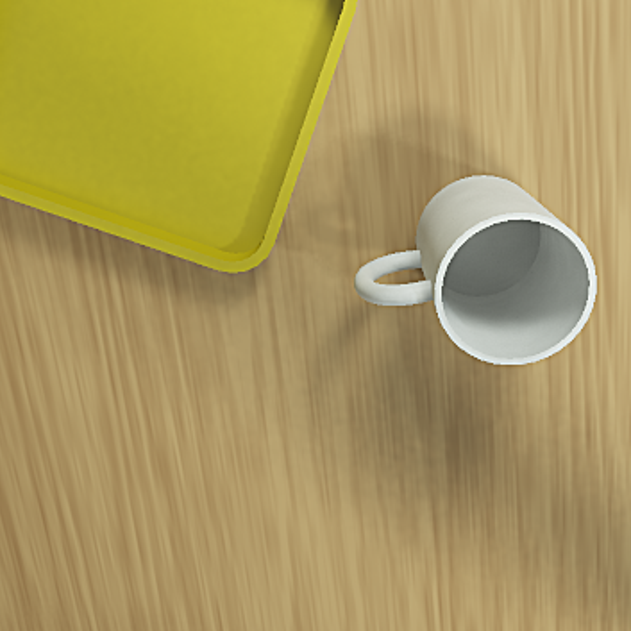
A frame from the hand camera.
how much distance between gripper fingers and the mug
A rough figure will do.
About 14 inches
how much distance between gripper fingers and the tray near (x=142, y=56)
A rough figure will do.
About 14 inches
